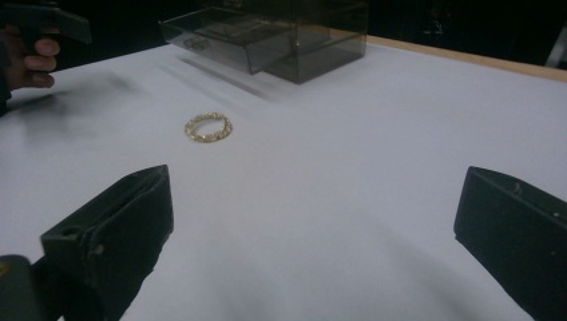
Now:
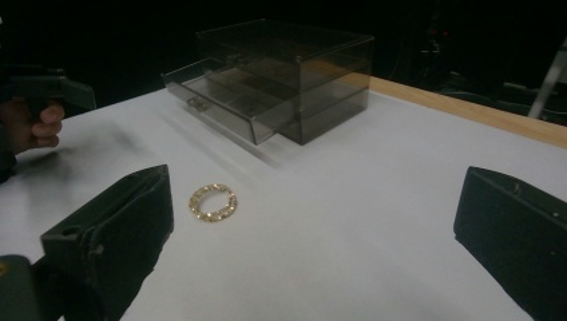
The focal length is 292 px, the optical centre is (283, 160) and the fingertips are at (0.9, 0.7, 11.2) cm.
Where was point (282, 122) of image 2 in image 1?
[279, 56]
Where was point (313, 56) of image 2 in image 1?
out of view
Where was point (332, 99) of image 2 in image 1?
[329, 39]
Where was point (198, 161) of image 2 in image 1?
[195, 97]
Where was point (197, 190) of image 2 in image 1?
[194, 117]
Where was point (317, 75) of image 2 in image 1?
[313, 13]
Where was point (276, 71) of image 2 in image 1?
[271, 10]
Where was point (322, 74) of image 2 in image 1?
[319, 12]
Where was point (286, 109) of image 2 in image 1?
[283, 43]
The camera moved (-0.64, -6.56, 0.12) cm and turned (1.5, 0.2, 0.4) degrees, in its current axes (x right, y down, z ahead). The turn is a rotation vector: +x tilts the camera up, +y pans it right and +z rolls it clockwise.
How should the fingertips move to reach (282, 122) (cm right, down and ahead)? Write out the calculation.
In image 1: (279, 56)
Lens distortion: small
Corrected for the turn = (279, 56) rotated by (-1.5, -0.2, -0.4) degrees = (277, 65)
Parallax in y = 65 - 122 = -57 px
Pixels from centre = 65 - 160 = -95 px
Depth = (focal length * move down - pixels from centre * move ahead) / parallax = (292 * (-6.56) - (-95) * 0.12) / (-57) = (-1915.52 - (-11.4)) / (-57) = -1904.12 / (-57) = 33.4 cm
Right of the camera = (x - centre x) * depth / focal length = (282 - 283) * 33.4 / 292 = -0.1 cm
Down from the camera = (y - centre y) * depth / focal length = (122 - 160) * 33.4 / 292 = -4.3 cm
Offset = (right, down, depth) - fingertips = (-0.1, -4.3, 33.4) - (0.9, 0.7, 11.2) = (-1.0, -5.0, 22.2) cm
If I closed now, would that point be between the fingertips? no
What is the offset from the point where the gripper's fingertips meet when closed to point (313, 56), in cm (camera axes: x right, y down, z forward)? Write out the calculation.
In image 1: out of view, so can't triangulate
Depth: about 31.1 cm
Right of the camera = (x - centre x) * depth / focal length = (313 - 283) * 31.1 / 292 = 3.2 cm
Down from the camera = (y - centre y) * depth / focal length = (56 - 160) * 31.1 / 292 = -11.1 cm
Offset = (right, down, depth) - fingertips = (3.2, -11.1, 31.1) - (0.9, 0.7, 11.2) = (2.3, -11.8, 19.9) cm
If I closed now, would that point be between the fingertips? no
